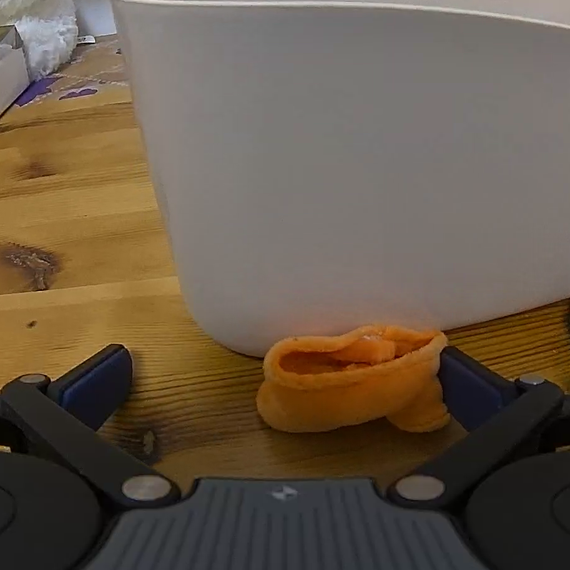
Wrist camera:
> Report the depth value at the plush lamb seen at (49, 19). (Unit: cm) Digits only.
37.3
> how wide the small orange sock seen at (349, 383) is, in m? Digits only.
0.028
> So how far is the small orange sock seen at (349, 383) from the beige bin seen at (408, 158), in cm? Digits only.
6.1
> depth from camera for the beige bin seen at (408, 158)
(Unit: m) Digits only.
0.095
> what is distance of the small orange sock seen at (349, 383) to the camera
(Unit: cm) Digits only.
12.0
